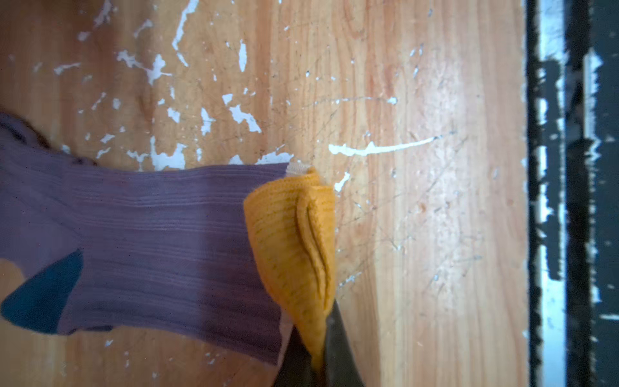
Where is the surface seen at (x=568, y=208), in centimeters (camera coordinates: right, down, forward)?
(11.4, 0.9, 9.7)

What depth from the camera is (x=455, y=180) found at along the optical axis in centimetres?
10.2

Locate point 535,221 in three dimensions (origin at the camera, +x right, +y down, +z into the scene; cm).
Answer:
(10.2, 1.5, 9.9)

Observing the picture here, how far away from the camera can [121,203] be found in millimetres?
132

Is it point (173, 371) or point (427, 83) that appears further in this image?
point (173, 371)

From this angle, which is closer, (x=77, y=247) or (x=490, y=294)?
(x=490, y=294)

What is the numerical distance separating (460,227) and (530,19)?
0.09 m

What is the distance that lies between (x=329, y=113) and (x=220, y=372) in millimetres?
150

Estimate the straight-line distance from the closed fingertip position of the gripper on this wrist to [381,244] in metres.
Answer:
0.04

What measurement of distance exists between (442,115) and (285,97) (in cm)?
7.9

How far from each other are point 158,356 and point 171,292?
0.04 m

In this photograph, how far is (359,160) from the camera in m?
0.11

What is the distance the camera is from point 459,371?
0.336ft

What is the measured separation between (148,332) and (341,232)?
135mm

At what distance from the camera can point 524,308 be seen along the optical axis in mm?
97

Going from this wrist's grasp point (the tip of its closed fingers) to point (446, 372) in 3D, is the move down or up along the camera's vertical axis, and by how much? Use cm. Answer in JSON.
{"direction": "down", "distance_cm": 3.3}

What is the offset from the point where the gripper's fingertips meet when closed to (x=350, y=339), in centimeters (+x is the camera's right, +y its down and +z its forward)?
(2.0, 2.3, 1.8)

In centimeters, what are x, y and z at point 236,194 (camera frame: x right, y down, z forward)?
(-4.4, 0.4, 12.2)

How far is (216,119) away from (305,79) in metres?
0.06

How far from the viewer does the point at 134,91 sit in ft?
0.45

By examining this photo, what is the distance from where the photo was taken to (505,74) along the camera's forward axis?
0.10 meters

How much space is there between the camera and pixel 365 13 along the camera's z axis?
0.360ft

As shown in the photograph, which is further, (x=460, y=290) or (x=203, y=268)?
(x=203, y=268)

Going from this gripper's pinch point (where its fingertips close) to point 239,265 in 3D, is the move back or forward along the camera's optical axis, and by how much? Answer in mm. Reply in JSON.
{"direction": "forward", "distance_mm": 27}

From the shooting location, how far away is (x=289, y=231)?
8.2cm
